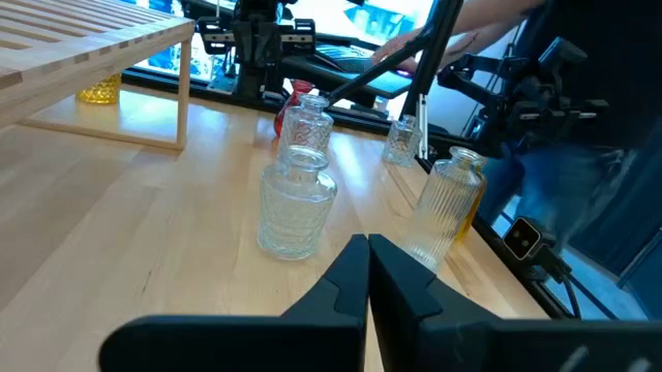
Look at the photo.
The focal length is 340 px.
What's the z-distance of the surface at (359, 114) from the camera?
808 mm
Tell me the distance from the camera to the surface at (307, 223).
304 mm
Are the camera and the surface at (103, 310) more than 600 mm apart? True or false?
false
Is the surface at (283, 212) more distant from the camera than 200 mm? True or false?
true
